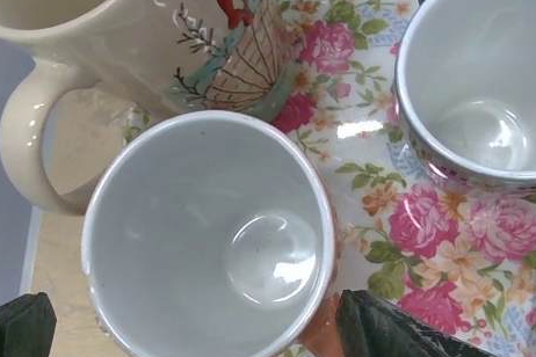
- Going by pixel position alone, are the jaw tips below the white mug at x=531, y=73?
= yes
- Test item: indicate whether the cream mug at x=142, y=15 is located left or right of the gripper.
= left
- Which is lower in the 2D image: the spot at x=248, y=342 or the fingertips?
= the spot at x=248, y=342
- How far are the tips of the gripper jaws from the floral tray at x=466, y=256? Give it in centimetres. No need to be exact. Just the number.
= 13
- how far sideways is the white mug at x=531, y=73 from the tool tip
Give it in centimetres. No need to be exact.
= right by 12
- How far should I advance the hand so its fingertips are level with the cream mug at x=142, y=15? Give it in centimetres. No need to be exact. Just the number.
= 5
